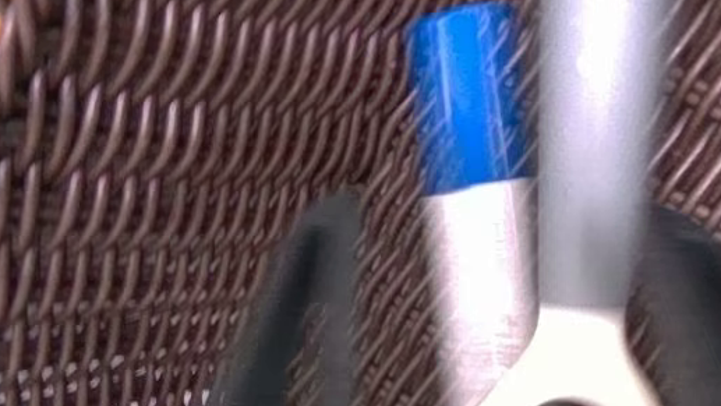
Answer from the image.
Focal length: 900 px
What's the distance to the blue-and-white marker at column 463, row 95 from the camera position? A rough figure will do. -> I'd estimate 20 centimetres.
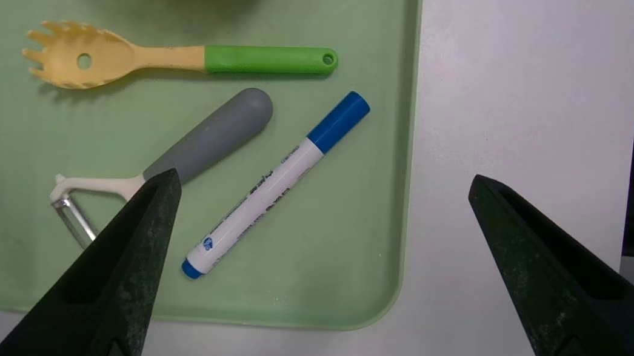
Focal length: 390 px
What's the distance to pixel column 493, row 14 from the camera position? A rough figure will do. -> I'd estimate 24 centimetres.
